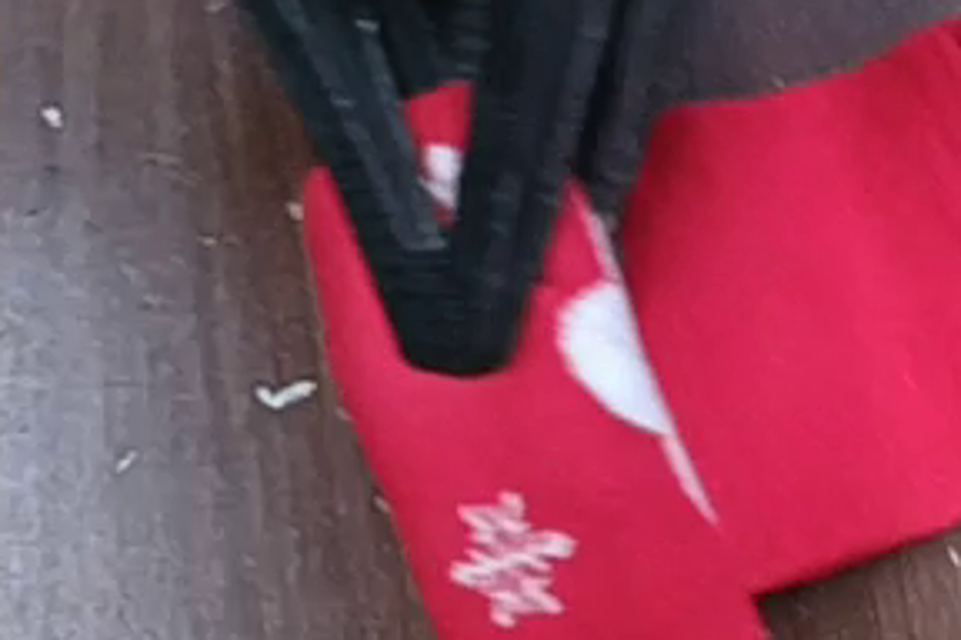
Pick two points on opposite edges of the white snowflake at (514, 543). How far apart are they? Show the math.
Real size ≈ 1.5 cm
Edges: (501, 624), (522, 499)
Size in the image = √((522 − 501)² + (624 − 499)²) = 127 px
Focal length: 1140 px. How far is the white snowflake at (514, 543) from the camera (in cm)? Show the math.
Distance = focal length × real size ÷ size in the image = 1140 × 1.5 ÷ 127 = 13.5 cm
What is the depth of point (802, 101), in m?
0.196
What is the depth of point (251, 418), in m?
0.166
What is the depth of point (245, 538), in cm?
15.7
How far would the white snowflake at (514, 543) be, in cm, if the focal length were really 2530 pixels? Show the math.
Distance = focal length × real size ÷ size in the image = 2530 × 1.5 ÷ 127 = 29.9 cm
